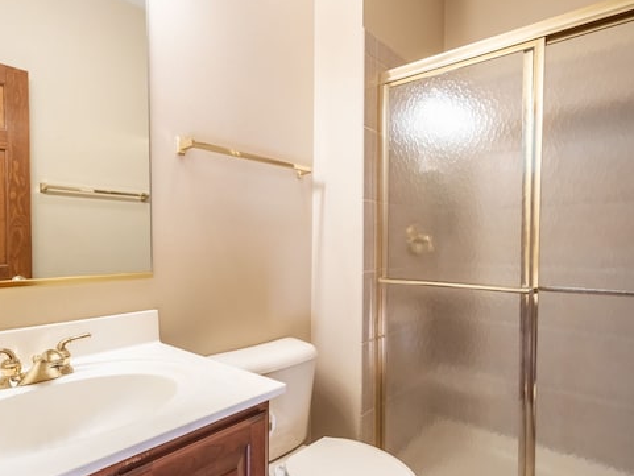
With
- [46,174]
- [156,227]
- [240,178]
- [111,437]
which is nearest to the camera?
[111,437]

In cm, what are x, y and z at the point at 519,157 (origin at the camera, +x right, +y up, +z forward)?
(73, 29, 143)

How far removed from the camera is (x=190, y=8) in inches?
48.8

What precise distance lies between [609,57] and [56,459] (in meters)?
1.84

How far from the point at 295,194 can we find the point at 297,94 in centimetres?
42

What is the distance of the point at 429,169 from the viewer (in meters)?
1.63

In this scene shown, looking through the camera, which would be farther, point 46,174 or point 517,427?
point 517,427

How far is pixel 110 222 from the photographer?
1.05 metres

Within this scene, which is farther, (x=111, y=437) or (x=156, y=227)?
(x=156, y=227)

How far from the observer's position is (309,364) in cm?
135

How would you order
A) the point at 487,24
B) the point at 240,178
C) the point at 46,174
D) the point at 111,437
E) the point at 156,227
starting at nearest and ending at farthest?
1. the point at 111,437
2. the point at 46,174
3. the point at 156,227
4. the point at 240,178
5. the point at 487,24

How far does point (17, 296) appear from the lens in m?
0.87

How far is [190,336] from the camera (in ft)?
3.99

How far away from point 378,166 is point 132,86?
0.98m

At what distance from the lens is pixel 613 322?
161cm

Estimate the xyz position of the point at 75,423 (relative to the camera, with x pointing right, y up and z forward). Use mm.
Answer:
(-546, -420, 818)

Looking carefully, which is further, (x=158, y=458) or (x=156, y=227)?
(x=156, y=227)

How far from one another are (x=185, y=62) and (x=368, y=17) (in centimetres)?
80

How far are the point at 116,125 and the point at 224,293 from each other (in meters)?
0.62

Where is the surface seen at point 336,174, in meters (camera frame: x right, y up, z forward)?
(0.08, 0.27, 1.64)

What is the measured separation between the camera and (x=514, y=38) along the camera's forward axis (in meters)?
1.43

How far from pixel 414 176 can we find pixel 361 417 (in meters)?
1.03

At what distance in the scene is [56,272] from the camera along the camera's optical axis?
0.94 m
